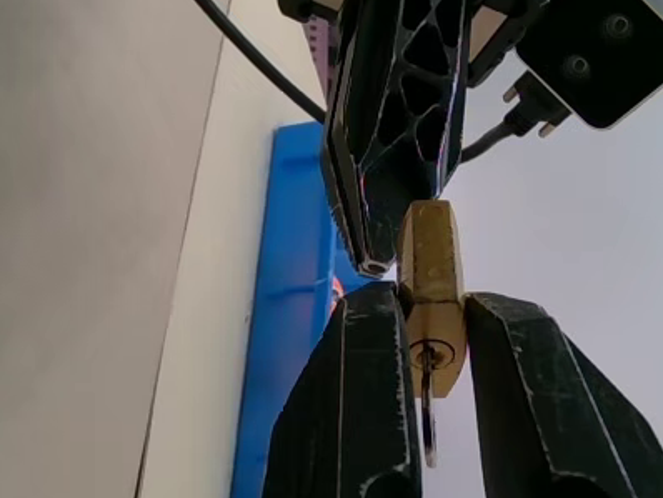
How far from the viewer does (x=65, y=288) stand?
0.264 metres

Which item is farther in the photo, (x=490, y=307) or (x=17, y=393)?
(x=17, y=393)

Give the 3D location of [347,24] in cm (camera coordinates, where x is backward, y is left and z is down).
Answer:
(-16.3, -0.4, -5.5)

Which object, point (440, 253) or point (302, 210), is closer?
point (440, 253)

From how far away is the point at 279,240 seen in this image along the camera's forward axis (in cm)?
48.3

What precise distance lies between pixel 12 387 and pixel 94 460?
62 mm

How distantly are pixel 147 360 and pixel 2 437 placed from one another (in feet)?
0.330

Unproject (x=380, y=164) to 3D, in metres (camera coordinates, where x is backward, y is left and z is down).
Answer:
(-0.132, -0.010, -0.017)

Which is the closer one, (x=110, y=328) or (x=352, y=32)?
(x=352, y=32)

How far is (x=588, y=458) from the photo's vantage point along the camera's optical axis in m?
0.059

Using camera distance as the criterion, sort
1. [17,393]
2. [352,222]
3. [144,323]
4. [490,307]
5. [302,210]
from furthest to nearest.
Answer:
1. [302,210]
2. [144,323]
3. [17,393]
4. [352,222]
5. [490,307]

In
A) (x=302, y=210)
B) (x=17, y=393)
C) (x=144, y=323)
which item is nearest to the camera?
(x=17, y=393)

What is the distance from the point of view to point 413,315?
0.101 metres

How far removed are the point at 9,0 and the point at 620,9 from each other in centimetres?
19.9

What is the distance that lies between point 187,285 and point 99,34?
141 millimetres

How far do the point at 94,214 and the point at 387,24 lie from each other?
0.183 meters

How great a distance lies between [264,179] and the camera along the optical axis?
52.4 cm

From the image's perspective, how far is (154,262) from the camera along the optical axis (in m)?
0.337

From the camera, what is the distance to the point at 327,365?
0.074 meters

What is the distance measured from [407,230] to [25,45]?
190 mm

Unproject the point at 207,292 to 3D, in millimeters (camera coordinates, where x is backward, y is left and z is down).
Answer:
(-399, 74, 26)

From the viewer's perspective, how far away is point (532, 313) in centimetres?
8.7

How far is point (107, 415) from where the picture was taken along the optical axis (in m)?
0.289
